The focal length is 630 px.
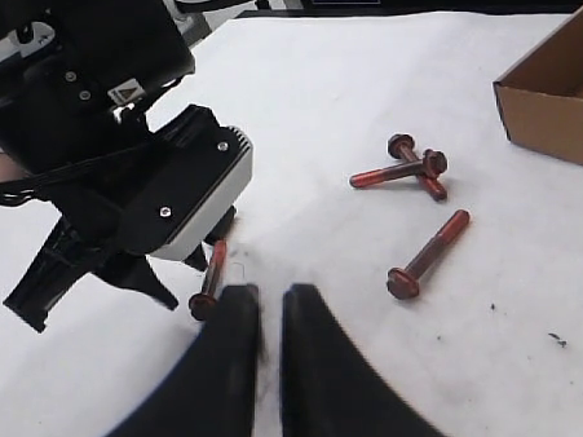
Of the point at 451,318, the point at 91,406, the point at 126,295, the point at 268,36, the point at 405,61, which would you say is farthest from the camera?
the point at 268,36

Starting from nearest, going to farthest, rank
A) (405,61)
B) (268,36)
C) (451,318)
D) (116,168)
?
(116,168), (451,318), (405,61), (268,36)

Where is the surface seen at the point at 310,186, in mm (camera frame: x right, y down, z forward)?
(15, -25, 487)

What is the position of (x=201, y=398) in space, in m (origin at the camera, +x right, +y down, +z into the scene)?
(-0.011, 0.022, 0.081)

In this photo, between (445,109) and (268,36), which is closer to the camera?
(445,109)

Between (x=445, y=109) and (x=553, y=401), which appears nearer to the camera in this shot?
(x=553, y=401)

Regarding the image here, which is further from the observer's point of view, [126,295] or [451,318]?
[126,295]

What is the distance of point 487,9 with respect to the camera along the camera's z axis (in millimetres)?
592

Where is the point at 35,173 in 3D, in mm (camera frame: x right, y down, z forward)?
(-112, -20, 273)

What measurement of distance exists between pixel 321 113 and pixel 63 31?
340 mm

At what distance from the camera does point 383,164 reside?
18.59 inches

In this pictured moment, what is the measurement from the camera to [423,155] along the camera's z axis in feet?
1.515

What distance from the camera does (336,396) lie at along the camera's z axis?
0.272 ft

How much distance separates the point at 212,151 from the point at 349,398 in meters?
0.214

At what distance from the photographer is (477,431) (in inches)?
11.88

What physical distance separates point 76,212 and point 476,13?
44.4cm

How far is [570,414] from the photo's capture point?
291mm

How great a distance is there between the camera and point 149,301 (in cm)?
46.6

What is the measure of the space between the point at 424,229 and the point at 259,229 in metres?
0.128

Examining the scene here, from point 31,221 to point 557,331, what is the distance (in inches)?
20.18

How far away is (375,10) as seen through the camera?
743 millimetres

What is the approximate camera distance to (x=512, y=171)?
416 millimetres

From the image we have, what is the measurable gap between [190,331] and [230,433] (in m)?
0.358
